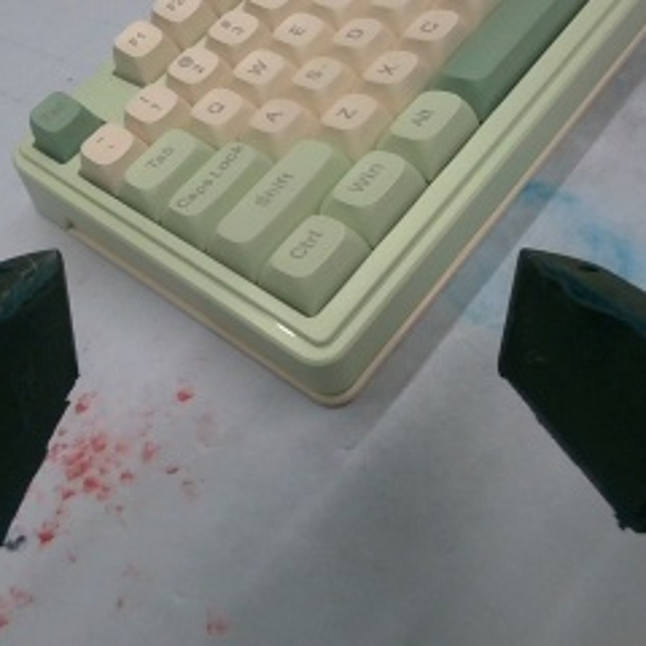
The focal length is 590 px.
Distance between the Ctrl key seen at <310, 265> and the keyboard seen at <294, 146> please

4 centimetres

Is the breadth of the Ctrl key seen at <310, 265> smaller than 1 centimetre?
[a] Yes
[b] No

b

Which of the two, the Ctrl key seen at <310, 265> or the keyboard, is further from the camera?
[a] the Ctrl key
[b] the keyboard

b

